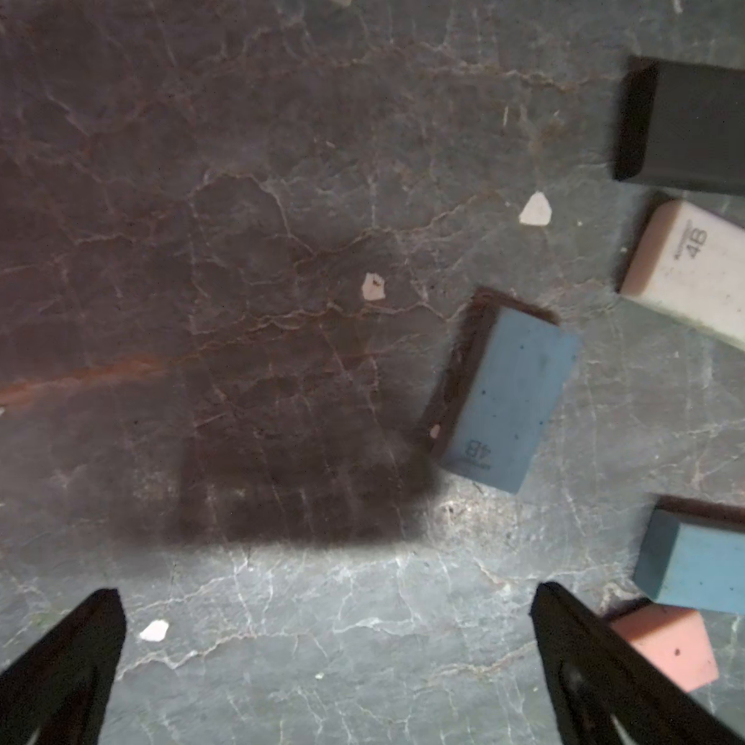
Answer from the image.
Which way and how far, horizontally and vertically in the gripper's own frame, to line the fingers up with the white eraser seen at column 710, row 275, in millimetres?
right 101 mm; up 59 mm

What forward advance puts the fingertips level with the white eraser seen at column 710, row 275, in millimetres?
46 mm

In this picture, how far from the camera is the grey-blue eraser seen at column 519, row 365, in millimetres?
111 mm

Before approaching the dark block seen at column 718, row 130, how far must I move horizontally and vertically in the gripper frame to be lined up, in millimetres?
right 98 mm; up 91 mm

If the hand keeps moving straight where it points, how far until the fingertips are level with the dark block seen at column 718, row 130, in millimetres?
56 mm

